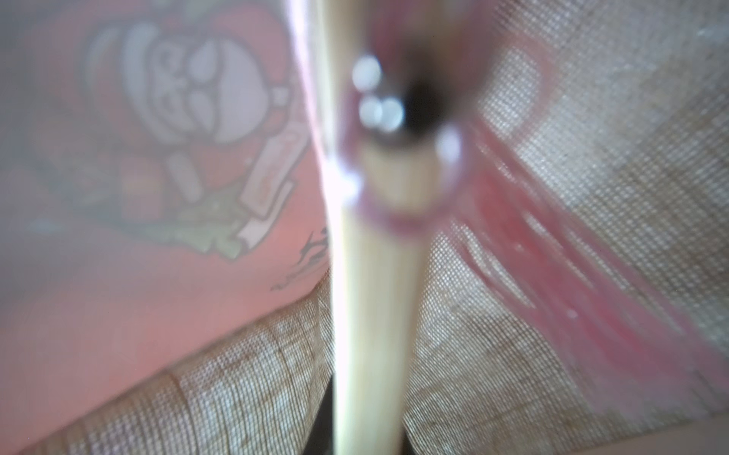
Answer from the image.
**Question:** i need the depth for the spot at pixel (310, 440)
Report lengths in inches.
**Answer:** 2.5 inches

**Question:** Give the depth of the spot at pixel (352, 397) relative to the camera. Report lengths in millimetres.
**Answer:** 127 millimetres

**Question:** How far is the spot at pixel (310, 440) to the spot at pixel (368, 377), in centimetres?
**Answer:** 5.3 centimetres

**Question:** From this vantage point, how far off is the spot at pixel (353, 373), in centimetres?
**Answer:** 11.2 centimetres

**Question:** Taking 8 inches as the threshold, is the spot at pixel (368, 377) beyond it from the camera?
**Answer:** no

